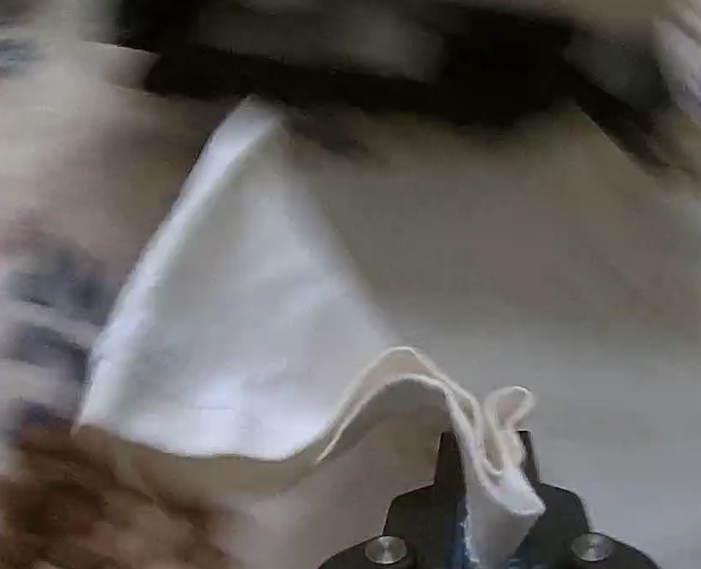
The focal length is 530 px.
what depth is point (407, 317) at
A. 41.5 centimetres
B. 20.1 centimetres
B
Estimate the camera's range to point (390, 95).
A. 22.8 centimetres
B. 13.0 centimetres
A
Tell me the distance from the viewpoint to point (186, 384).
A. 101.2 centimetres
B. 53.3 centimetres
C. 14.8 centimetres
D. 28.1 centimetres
C
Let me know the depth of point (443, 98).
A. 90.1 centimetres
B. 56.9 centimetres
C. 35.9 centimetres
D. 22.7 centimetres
D
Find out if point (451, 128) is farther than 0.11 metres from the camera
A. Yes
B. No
A
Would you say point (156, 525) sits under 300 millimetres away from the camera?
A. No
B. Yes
B
